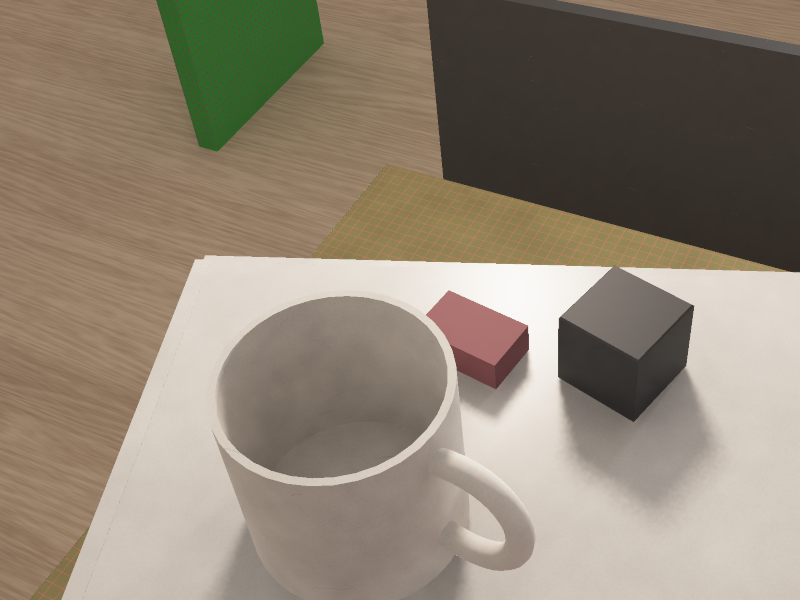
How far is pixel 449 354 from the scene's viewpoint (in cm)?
37.3

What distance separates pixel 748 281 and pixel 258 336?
231 mm

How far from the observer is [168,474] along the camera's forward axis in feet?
1.471

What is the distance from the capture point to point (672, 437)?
43.6 centimetres

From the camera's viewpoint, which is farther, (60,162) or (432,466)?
(60,162)

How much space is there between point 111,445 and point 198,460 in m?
1.794

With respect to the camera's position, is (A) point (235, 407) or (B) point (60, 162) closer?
(A) point (235, 407)

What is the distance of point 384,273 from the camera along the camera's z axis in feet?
1.701

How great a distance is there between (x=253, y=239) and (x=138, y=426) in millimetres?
2105

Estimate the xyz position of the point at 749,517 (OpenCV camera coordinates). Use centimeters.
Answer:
(13.1, 8.2, 40.7)

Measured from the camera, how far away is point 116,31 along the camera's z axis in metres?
3.274

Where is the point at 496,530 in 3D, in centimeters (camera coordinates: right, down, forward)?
(3.7, 8.8, 41.4)

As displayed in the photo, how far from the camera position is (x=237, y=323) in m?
0.505

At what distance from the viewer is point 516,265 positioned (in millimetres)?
513

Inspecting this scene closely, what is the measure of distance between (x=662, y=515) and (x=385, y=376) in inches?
4.67

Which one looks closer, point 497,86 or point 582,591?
point 582,591

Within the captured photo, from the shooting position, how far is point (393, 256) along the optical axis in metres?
1.237
